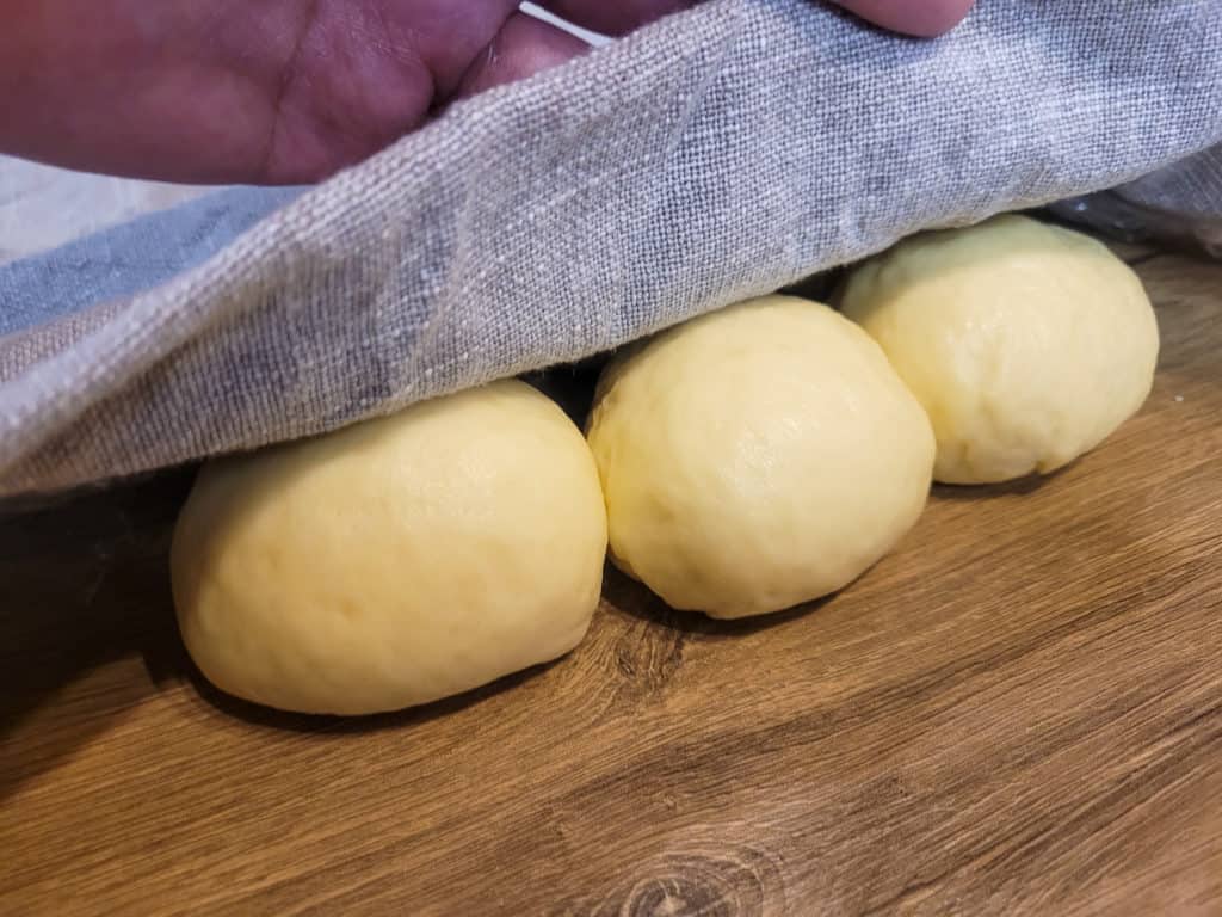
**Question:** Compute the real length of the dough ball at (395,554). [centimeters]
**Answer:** Roughly 8.0 centimeters.

